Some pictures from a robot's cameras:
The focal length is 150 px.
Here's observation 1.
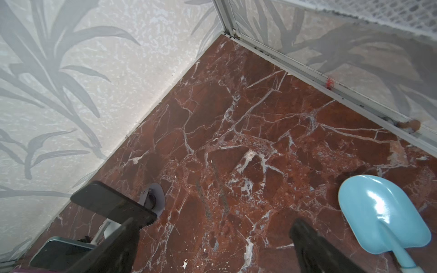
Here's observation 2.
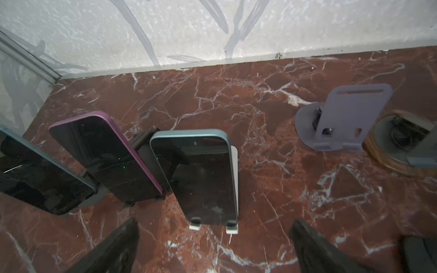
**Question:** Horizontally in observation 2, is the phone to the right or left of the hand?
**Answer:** left

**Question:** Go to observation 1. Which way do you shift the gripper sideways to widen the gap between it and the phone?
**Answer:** right

